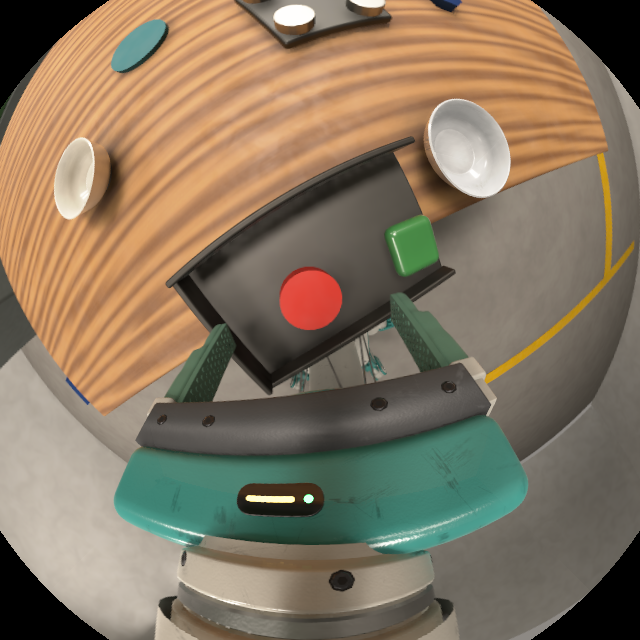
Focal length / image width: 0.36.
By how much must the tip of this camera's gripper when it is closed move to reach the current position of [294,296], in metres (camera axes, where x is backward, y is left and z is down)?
(-0.033, 0.013, -0.020)

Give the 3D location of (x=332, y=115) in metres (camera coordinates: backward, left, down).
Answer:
(-0.193, -0.014, -0.237)

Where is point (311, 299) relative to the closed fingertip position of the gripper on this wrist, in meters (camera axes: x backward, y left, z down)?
(-0.036, -0.001, -0.018)

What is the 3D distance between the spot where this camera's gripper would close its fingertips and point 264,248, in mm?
78

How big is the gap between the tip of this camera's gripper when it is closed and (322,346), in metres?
0.070

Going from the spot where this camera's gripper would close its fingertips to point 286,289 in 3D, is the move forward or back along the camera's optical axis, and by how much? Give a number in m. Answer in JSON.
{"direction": "forward", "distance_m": 0.029}

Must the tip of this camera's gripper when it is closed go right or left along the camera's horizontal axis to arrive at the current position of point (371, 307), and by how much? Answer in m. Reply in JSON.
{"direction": "right", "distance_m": 0.058}

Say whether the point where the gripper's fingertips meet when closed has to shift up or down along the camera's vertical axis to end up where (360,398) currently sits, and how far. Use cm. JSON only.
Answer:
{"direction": "down", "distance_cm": 2.0}

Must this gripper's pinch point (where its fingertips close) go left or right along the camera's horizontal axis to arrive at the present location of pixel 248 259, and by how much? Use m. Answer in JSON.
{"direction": "left", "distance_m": 0.052}

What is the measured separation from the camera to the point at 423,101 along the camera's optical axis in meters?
0.176

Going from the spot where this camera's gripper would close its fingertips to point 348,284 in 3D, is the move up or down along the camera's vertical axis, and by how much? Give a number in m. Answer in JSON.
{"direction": "up", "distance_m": 0.034}

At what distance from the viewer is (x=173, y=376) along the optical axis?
4.510 ft

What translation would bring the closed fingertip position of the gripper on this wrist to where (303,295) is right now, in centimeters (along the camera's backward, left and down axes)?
(-3.4, 0.6, -2.1)

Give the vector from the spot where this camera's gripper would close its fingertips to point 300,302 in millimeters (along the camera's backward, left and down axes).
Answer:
(-36, 8, -15)

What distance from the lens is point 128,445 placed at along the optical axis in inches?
80.33

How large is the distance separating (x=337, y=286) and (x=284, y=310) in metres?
0.048

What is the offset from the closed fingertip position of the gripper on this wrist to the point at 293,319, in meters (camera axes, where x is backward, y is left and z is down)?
(-0.040, 0.014, -0.002)

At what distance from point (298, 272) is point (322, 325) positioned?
5.0 centimetres

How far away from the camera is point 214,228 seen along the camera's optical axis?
25.5cm

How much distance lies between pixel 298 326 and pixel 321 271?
1.99 inches
